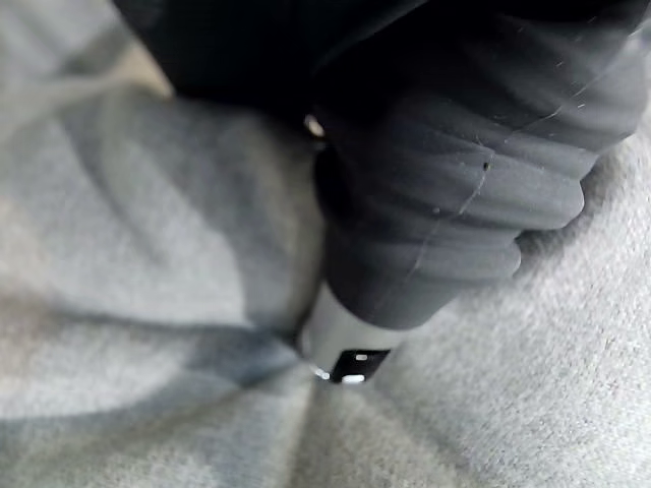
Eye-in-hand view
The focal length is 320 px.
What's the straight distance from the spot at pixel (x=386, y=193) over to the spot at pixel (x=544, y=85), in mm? 42 millimetres
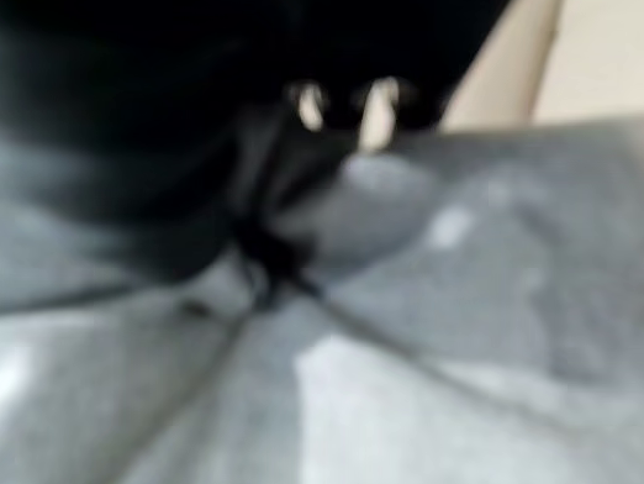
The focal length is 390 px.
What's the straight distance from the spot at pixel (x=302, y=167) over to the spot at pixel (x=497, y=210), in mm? 48 millimetres
